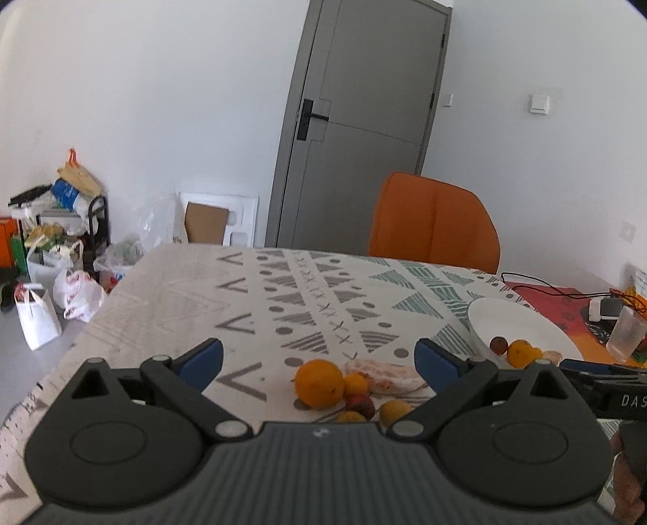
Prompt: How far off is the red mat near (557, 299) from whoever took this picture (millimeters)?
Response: Around 601 mm.

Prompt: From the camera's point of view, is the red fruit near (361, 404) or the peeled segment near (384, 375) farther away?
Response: The peeled segment.

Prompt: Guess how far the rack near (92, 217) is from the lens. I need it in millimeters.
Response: Around 1266 mm.

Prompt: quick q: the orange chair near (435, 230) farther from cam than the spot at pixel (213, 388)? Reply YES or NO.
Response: YES.

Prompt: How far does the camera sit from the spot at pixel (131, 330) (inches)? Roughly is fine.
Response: Around 10 in.

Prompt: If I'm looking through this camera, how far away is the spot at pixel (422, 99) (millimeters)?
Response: Around 1549 mm.

